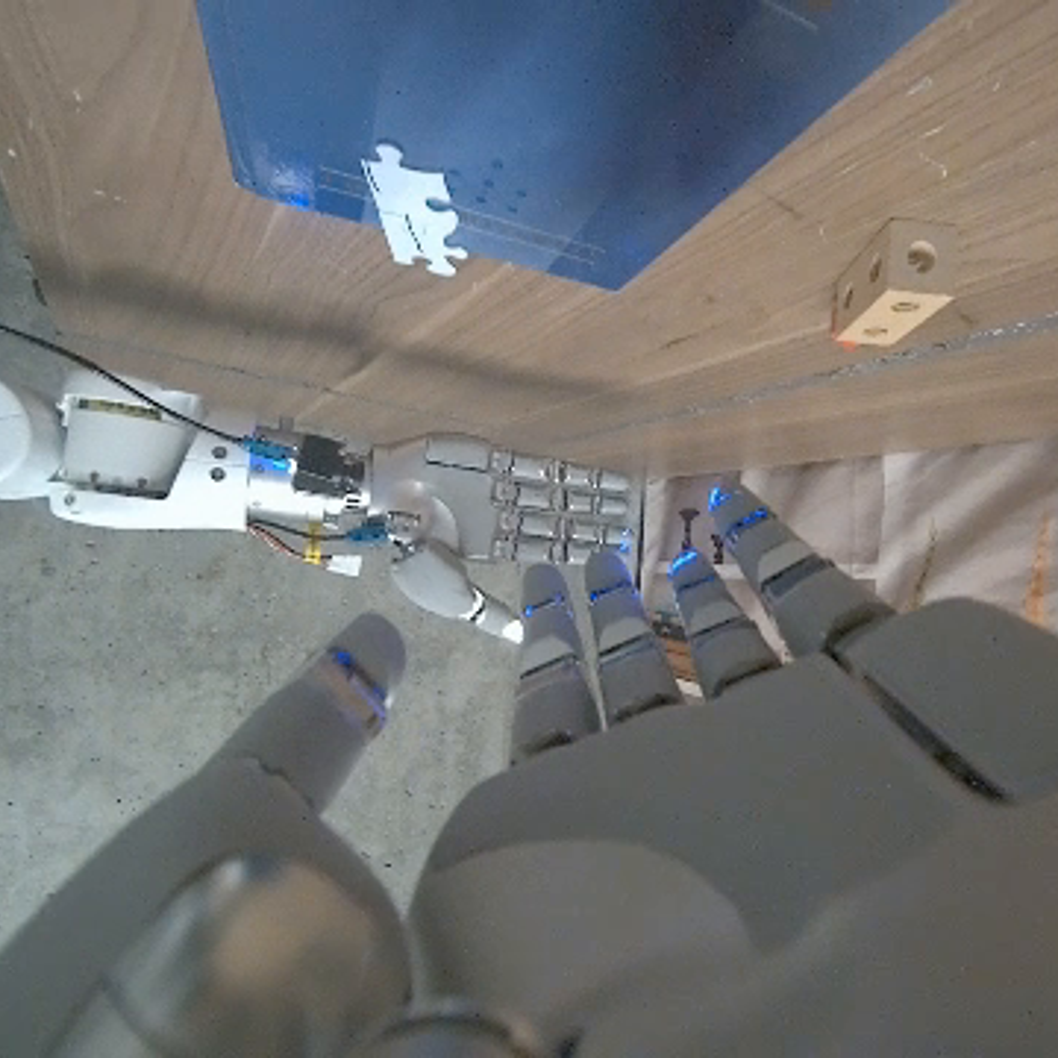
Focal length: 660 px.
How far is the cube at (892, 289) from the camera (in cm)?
29.9
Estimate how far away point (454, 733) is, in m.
0.982
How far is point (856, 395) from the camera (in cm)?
52.4
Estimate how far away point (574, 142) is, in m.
0.215
